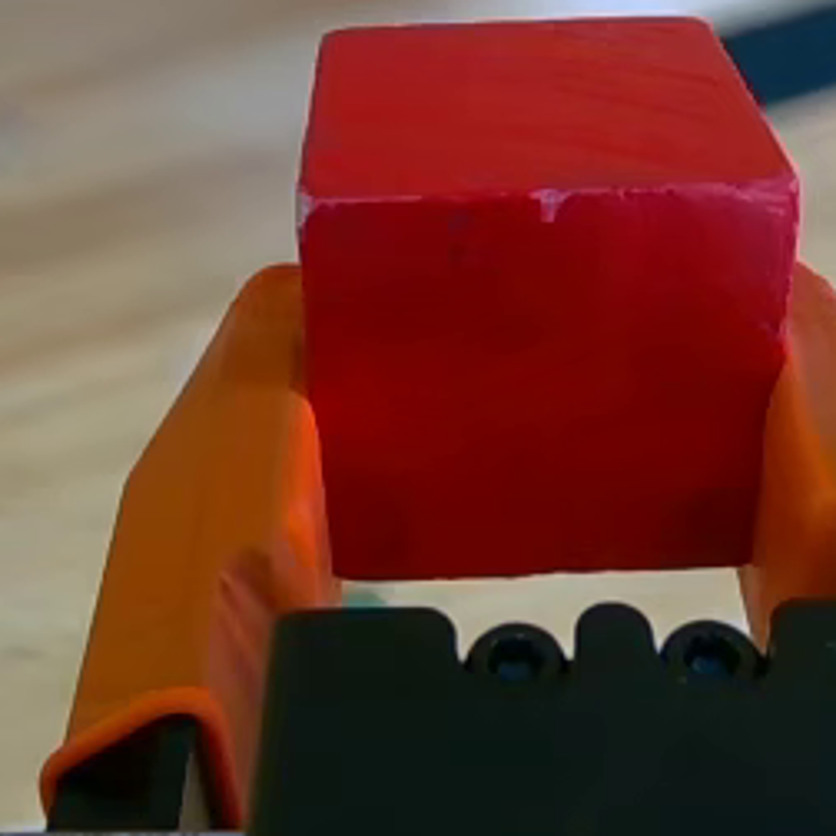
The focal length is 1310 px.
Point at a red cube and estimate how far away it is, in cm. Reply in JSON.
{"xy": [549, 207], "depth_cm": 10.8}
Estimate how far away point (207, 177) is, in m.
0.213
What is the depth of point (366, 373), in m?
0.115
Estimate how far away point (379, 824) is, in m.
0.067
